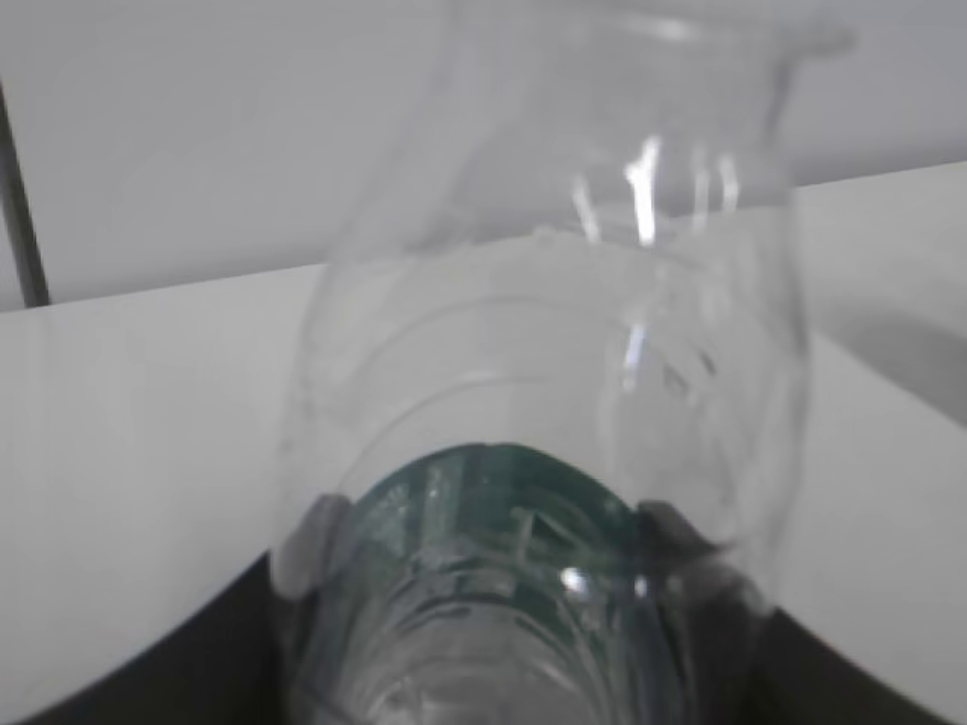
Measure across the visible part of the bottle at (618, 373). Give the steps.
True size ≈ 19.8 cm
Edge pixels: (302, 343), (806, 392)
Size in pixels = sqrt((806 - 302)^2 + (392 - 343)^2) = 506 px
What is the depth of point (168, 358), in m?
0.27
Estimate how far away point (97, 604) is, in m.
0.18
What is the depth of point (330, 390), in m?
0.26
